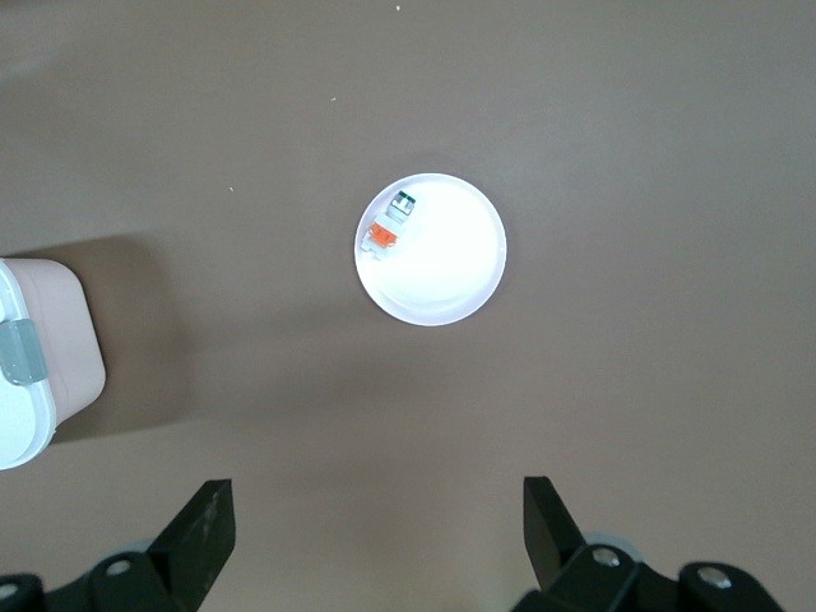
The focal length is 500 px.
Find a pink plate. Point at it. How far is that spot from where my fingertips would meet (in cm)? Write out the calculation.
Where the fingertips would meet: pixel (378, 487), depth: about 16.4 cm
Pink plate: pixel (466, 273), depth: about 61.2 cm
Forward = object depth - fingertip depth = 61.2 - 16.4 = 44.8 cm
Right of the fingertips: about 7.9 cm
Down from the fingertips: about -10.2 cm
Distance = sqrt(forward^2 + right^2 + down^2) = sqrt(44.8^2 + 7.9^2 + (-10.2)^2) = 46.6 cm
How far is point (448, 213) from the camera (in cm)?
60.2
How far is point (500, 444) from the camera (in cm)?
65.0
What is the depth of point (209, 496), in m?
0.136
